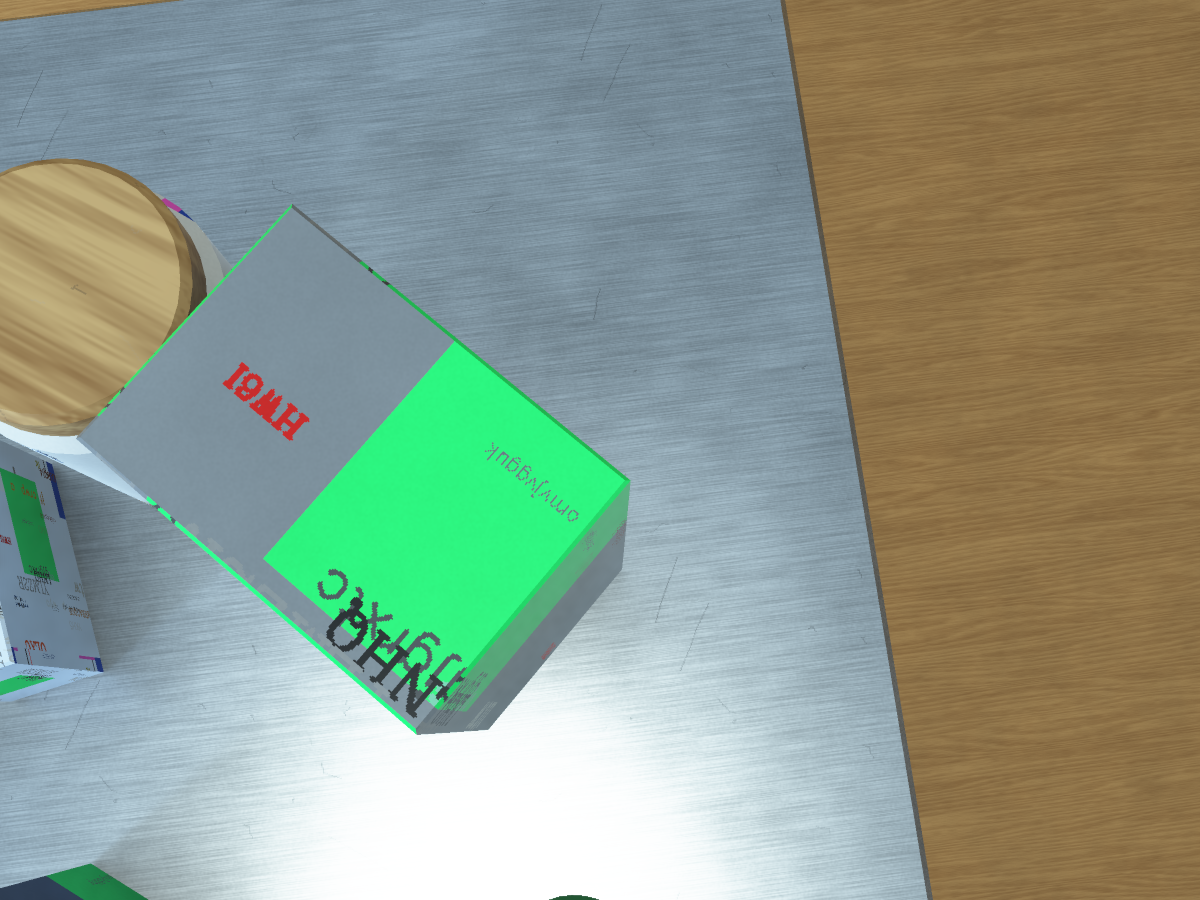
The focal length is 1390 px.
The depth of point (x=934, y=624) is 107.1 cm.
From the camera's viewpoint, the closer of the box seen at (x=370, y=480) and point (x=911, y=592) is the box seen at (x=370, y=480).
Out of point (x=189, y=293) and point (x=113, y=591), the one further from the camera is point (x=113, y=591).
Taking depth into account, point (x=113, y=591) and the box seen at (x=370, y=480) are 18.9 cm apart.
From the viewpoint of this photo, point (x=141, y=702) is 41.2 cm away.
